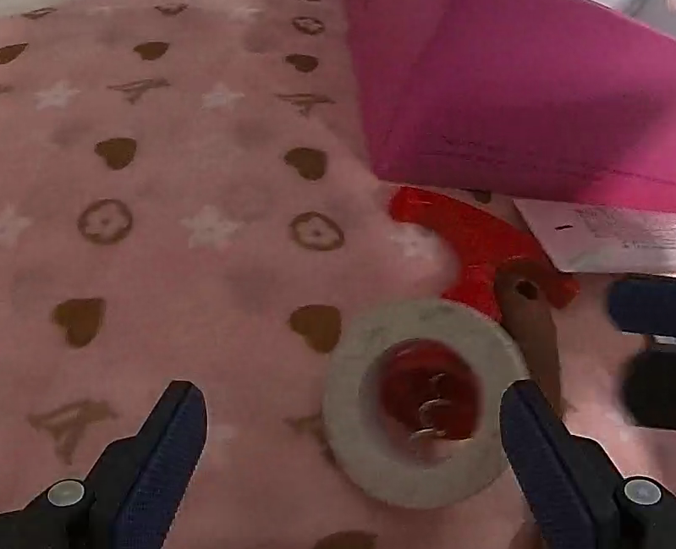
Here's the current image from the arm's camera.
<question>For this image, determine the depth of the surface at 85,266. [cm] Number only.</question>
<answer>16.6</answer>
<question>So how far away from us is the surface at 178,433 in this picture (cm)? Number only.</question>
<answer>9.6</answer>
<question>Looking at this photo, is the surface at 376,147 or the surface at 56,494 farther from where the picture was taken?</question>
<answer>surface at 376,147</answer>
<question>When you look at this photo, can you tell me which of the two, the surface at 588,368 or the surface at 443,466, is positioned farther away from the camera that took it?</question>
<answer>surface at 588,368</answer>
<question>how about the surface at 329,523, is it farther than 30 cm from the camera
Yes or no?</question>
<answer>no</answer>
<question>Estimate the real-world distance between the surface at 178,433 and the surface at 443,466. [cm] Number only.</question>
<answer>7.5</answer>
